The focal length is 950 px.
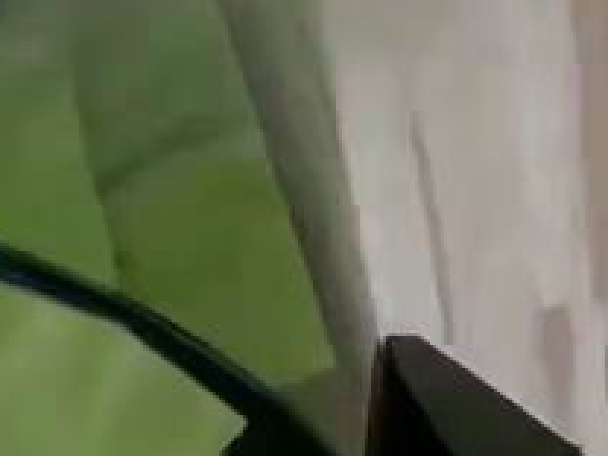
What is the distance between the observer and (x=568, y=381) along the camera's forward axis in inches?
10.32

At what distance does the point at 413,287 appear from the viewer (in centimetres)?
25.2

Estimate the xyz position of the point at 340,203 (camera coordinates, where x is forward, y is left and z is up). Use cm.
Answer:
(24.2, -0.9, 0.6)

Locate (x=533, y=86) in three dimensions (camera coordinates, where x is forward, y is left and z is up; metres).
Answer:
(0.230, -0.055, 0.034)

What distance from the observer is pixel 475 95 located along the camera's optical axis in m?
0.231

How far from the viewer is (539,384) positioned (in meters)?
0.263

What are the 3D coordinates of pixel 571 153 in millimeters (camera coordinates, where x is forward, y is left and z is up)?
(236, -66, 18)

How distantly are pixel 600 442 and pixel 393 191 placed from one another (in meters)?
0.097

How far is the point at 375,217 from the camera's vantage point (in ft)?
0.801

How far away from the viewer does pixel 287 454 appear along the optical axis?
0.245ft

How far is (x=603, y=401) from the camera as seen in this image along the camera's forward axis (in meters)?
0.264

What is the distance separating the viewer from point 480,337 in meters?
0.257

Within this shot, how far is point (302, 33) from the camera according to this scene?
8.89 inches
